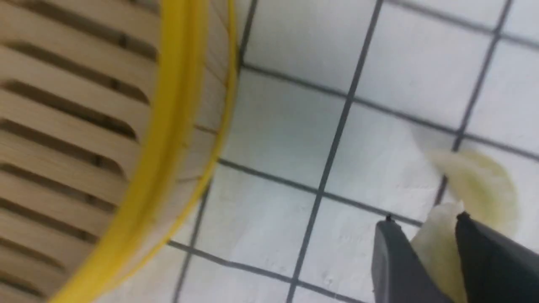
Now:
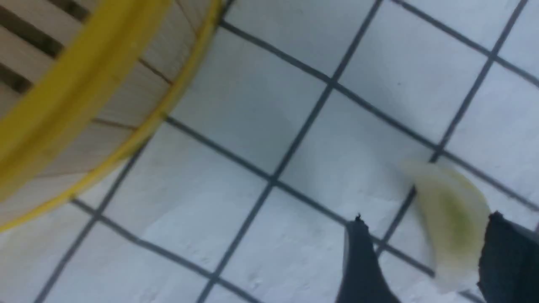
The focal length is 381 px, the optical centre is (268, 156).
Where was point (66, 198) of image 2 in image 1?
[165, 242]
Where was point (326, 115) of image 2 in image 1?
[352, 127]
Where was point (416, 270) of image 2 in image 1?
hidden
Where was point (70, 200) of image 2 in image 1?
[168, 243]
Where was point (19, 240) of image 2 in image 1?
[138, 280]
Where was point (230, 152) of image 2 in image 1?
[279, 178]
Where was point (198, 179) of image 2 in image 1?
[259, 205]
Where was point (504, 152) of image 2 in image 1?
[525, 120]
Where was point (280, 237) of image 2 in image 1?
[337, 238]
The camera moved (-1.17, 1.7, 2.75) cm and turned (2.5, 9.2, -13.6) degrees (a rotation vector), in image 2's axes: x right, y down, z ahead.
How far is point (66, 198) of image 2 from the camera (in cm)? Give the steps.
Same point in image 1: (165, 242)
Lens distortion: small
Without the rotation = (165, 242) rotated by (-2.5, -9.2, 13.6) degrees = (74, 229)
Disparity in y = 229 - 198 = 31 px
Pixels from centre = 229 - 156 = 73 px
Depth = (focal length * move down - pixels from centre * move ahead) / disparity = (381 * 1.7 - 73 * 2.75) / 31 = (647.7 - 200.75) / 31 = 446.95 / 31 = 14.4 cm
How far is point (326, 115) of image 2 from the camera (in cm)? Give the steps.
Same point in image 1: (352, 127)
Lens distortion: small
Without the rotation = (352, 127) rotated by (-2.5, -9.2, 13.6) degrees = (292, 157)
Disparity in y = 157 - 115 = 42 px
Pixels from centre = 157 - 156 = 1 px
Depth = (focal length * move down - pixels from centre * move ahead) / disparity = (381 * 1.7 - 1 * 2.75) / 42 = (647.7 - 2.75) / 42 = 644.95 / 42 = 15.4 cm
